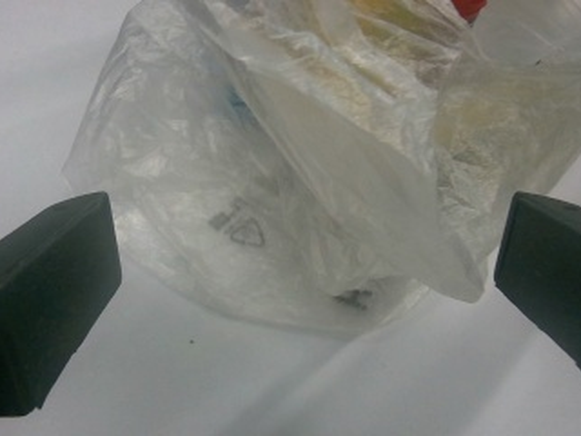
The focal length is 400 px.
**The spot at pixel x=433, y=380 is how far from the camera, in millimetres? Digits only.**
156

**Please report the distance between the lens and the spot at pixel x=244, y=218. Measure in millimetres. Digits only.**
194

**100 mm — is the spot at pixel x=416, y=306 closer than that to the camera? Reply YES or NO.**
NO

**Which sits further from the lens, the spot at pixel x=416, y=375 or the spot at pixel x=193, y=106?**
spot at pixel x=193, y=106

**Find the distance between the spot at pixel x=236, y=249 and the camera. Measure in millimetres. Digits only.**
184

**Quick one: depth of the spot at pixel x=46, y=255, in millimetres? Digits only.**
66

